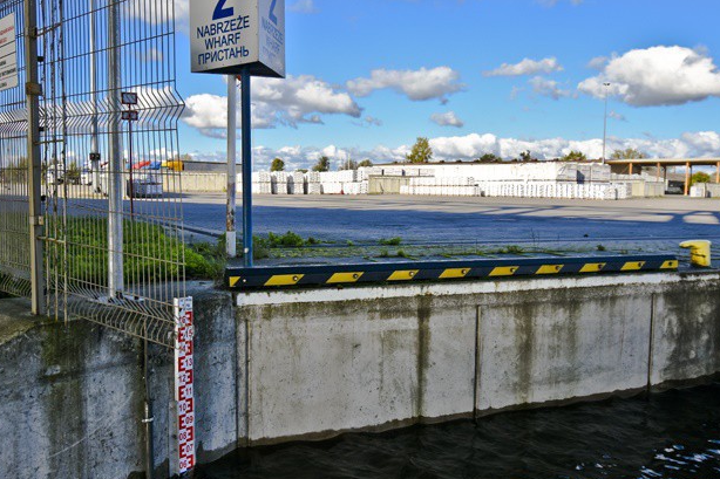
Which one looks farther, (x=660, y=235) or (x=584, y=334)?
(x=660, y=235)

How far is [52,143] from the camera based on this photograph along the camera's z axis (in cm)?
544

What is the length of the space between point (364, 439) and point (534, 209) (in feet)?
77.7

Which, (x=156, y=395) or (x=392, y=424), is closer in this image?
(x=156, y=395)

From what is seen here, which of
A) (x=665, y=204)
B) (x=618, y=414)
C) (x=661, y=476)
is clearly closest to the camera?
(x=661, y=476)

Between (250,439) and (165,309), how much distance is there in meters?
1.96

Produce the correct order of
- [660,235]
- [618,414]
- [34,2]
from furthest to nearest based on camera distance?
[660,235], [618,414], [34,2]

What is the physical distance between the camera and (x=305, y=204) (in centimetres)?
3345

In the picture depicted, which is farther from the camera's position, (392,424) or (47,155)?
(392,424)

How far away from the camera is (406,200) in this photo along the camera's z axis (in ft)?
136

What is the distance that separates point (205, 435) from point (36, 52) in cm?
380

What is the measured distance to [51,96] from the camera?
5495 millimetres

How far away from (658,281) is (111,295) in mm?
7108

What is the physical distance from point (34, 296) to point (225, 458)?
7.95 feet

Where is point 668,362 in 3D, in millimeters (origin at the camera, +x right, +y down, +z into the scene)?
(4332, 1731, 9057)

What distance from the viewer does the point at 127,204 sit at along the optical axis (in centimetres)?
540

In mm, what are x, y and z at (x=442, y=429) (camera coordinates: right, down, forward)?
(953, 2196, 7359)

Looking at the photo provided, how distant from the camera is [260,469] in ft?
20.2

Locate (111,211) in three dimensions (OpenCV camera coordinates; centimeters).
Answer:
(-207, -23, 527)

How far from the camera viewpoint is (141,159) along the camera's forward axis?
16.3 feet

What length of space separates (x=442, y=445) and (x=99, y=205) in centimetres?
430

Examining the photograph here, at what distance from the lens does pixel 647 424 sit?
784cm

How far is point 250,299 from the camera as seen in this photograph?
21.4ft
